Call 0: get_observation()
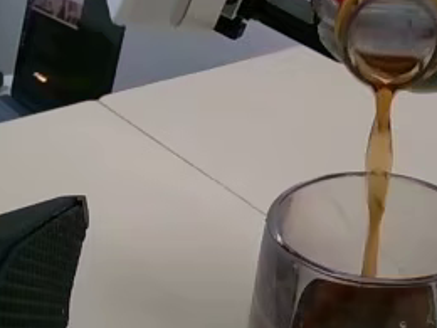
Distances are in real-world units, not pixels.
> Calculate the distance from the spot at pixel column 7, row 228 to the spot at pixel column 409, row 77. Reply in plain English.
approx 125mm
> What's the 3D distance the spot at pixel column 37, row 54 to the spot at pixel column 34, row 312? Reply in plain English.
Somewhere around 981mm.
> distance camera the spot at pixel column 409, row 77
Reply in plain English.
The depth is 176mm.
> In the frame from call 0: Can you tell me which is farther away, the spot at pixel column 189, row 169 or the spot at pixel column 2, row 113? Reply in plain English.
The spot at pixel column 2, row 113 is the more distant one.
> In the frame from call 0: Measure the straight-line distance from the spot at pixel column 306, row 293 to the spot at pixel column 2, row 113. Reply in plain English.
About 921mm, straight-line.
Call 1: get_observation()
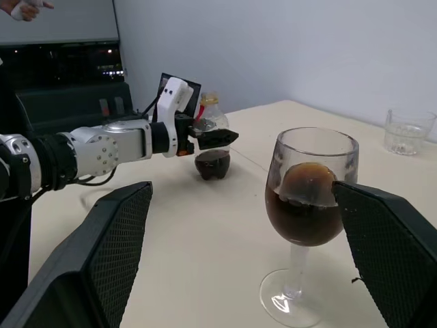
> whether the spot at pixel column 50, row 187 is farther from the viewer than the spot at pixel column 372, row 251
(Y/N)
Y
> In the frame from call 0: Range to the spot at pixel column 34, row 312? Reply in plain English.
About 79mm from the camera.
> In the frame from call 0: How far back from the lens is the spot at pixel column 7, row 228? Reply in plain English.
Roughly 83mm from the viewpoint.
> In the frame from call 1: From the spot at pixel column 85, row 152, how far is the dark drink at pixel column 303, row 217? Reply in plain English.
Looks like 264mm.
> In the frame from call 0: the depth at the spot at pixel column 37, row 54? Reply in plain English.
I'd say 1009mm.
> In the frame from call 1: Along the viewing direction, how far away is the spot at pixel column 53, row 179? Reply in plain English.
Estimated at 302mm.
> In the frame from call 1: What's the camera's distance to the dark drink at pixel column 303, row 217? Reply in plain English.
Approximately 197mm.
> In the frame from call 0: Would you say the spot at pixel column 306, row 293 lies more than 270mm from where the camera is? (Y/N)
N
